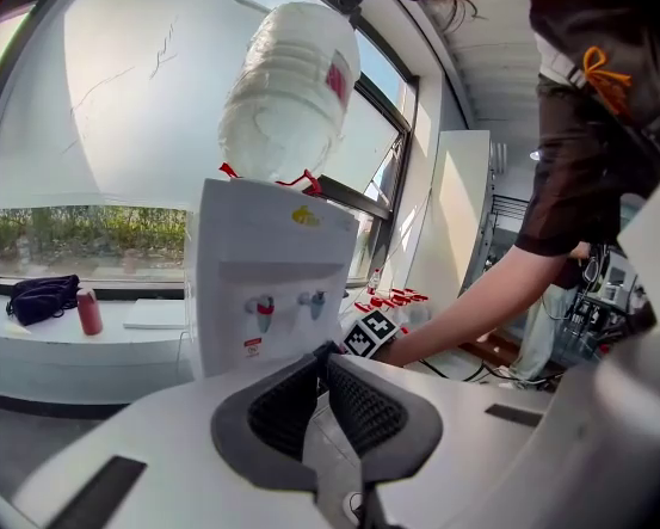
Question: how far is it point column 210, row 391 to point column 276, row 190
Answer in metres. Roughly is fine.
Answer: Best guess: 0.22 metres.

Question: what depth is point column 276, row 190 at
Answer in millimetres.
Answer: Depth: 219 millimetres.

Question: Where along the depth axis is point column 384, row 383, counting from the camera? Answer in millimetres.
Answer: It's 71 millimetres away.

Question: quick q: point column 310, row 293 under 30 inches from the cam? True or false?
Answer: true

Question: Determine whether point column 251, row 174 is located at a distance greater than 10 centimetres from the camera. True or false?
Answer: true

